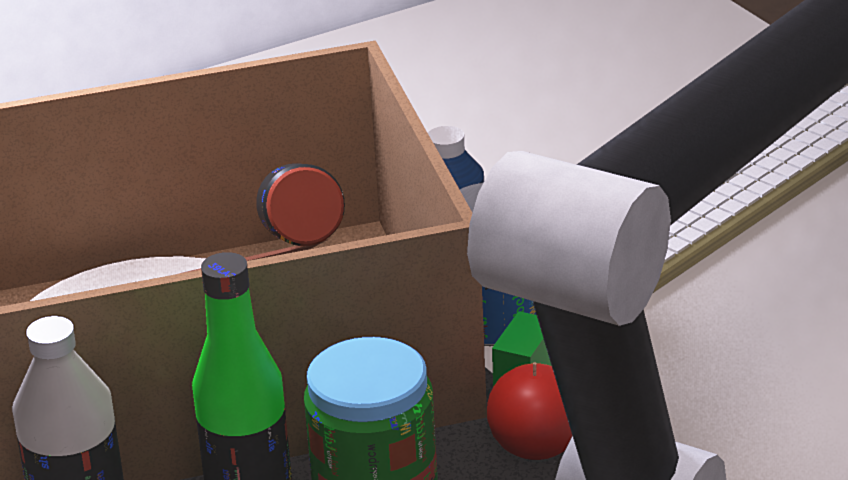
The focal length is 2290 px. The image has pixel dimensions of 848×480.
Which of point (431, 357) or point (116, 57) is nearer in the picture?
point (431, 357)

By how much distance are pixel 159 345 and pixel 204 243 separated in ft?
1.047

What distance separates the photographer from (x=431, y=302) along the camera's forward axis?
1642 mm

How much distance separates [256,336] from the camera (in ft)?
4.940

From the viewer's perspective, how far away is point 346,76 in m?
1.865

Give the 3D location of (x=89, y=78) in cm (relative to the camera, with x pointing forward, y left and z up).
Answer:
(215.4, 31.5, 15.2)

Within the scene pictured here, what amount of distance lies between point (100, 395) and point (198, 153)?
15.57 inches

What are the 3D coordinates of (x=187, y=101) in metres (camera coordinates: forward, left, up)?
(1.838, 0.190, 0.111)

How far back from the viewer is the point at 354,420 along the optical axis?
1.513 m

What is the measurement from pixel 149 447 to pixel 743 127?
53.2 centimetres

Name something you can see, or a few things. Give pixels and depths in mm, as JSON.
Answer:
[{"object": "bottle", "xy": [237, 384], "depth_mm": 1499}]

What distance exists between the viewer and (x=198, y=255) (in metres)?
1.913

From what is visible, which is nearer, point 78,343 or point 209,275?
point 209,275

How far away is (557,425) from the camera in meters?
1.627

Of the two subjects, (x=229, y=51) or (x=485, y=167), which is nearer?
(x=485, y=167)

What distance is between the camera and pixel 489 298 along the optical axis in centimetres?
176.2

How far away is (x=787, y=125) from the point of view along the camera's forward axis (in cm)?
139.6

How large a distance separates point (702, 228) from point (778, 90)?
51.5 centimetres
